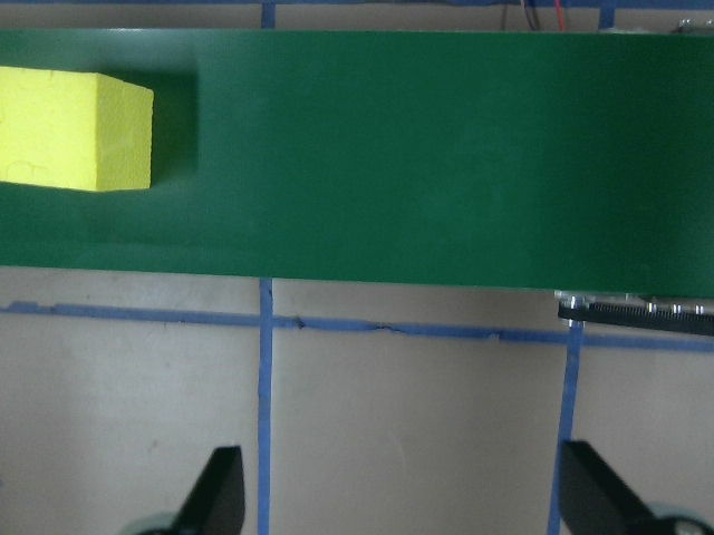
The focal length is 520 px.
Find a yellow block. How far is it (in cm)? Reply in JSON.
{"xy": [71, 128], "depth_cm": 27.3}
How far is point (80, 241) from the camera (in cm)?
33.4
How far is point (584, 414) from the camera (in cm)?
40.3
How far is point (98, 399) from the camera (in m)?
0.43
